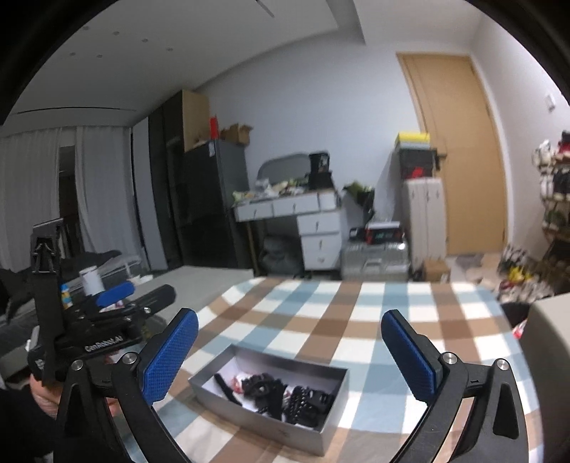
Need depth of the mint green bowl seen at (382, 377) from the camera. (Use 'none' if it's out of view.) none
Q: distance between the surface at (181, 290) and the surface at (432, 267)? About 138.6cm.
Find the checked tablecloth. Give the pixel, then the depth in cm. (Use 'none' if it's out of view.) (338, 313), 46.3cm
